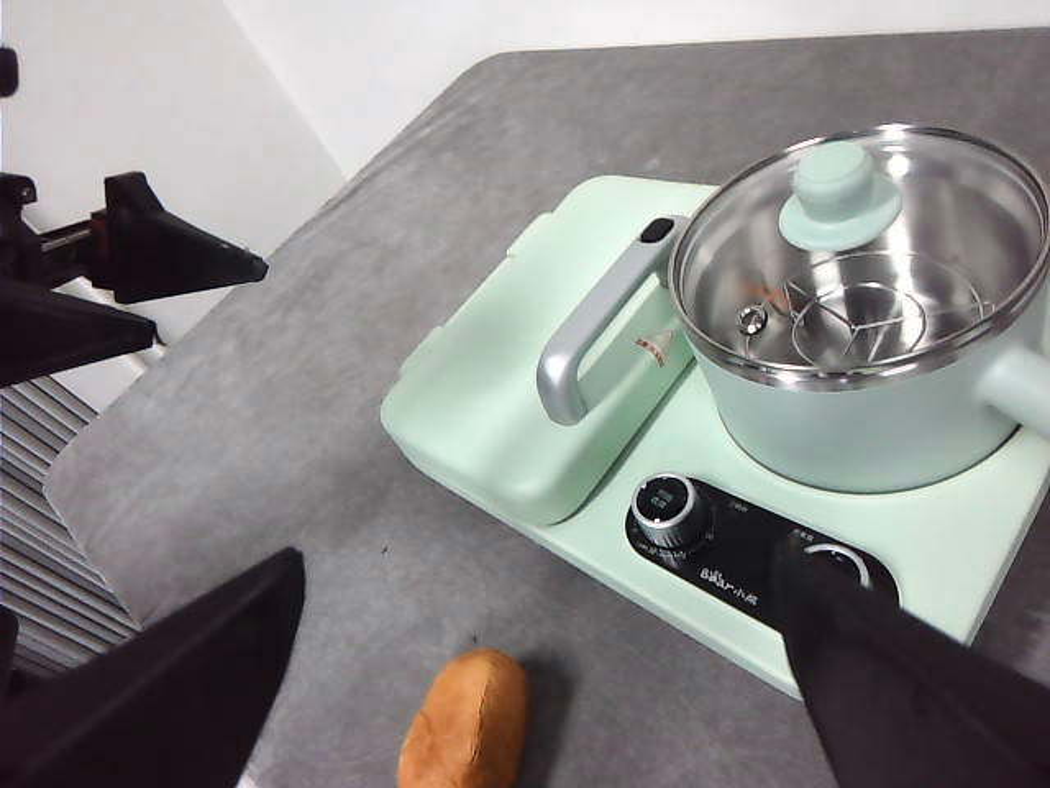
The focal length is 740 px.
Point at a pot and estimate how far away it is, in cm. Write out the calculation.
Pixel: (858, 283)
Endpoints: (794, 146), (794, 478)
Span in pixels = 478 - 146 = 332 px
True span: about 16.4 cm
Depth = focal length * true span / span in pixels = 740 * 16.4 / 332 = 36.6 cm
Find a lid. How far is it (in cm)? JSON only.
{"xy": [811, 291], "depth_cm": 38.4}
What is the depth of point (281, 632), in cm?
11.3
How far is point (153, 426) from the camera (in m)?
0.771
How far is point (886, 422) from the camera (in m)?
0.305
